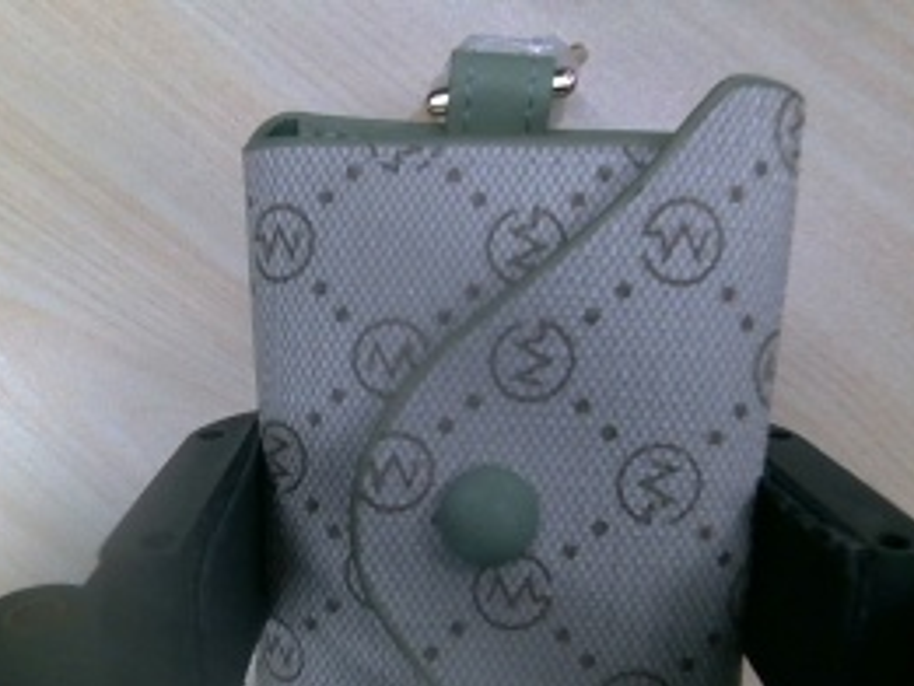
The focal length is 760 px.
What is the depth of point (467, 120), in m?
0.078
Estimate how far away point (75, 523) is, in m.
0.162
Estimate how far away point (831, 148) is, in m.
0.133
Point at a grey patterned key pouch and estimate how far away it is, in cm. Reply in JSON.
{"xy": [516, 271], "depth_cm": 7.1}
